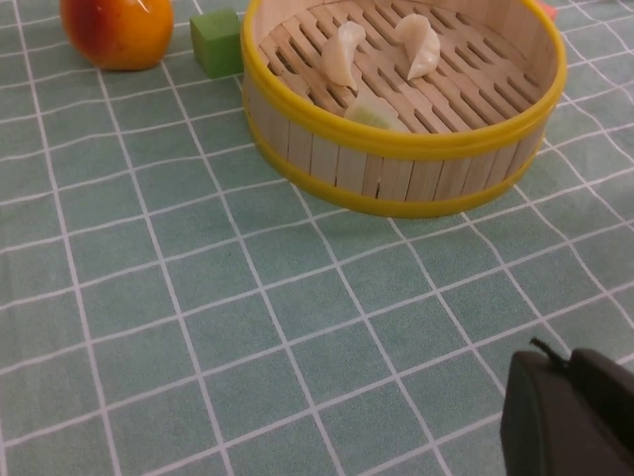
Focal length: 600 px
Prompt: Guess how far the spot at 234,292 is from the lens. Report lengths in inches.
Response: 13.6

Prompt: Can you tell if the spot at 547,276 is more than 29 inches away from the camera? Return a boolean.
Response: False

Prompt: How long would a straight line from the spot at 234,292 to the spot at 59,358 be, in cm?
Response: 9.7

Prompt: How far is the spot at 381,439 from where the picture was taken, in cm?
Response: 29.5

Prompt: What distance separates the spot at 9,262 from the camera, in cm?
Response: 35.0

